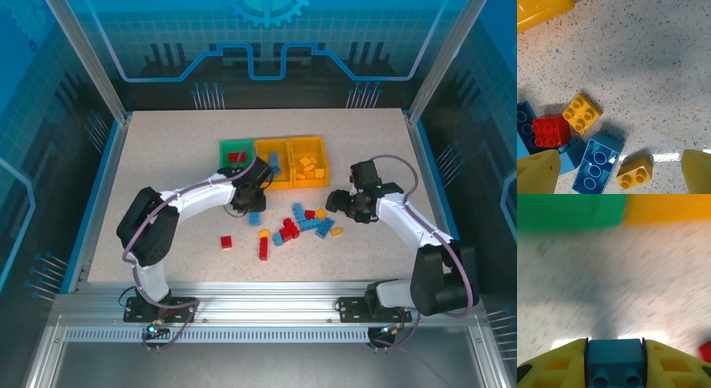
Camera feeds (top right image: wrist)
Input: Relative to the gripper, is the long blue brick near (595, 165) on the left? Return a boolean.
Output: True
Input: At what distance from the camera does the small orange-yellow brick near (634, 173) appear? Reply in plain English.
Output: Along the camera's viewing axis, the small orange-yellow brick near (634, 173) is 14.7 centimetres out.
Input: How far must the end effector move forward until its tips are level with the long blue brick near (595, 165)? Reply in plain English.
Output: Only counting the approach direction, the long blue brick near (595, 165) is forward of the fingertip plane by 4.0 centimetres.
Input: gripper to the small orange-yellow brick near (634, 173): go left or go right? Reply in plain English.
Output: Horizontally, the small orange-yellow brick near (634, 173) is offset from the gripper to the right.
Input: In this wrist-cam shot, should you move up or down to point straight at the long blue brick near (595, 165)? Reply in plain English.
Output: In the camera picture, the jaws need to travel toward the long blue brick near (595, 165) by going down.
